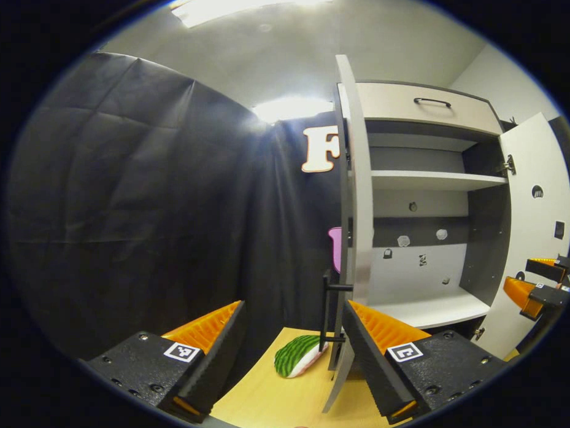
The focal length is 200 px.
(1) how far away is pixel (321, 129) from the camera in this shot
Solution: It's 104.6 centimeters away.
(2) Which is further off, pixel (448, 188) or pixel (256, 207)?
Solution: Probably pixel (256, 207).
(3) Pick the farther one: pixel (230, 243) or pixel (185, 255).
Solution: Pixel (230, 243) is further away.
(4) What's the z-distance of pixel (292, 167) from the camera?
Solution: About 113.2 centimeters.
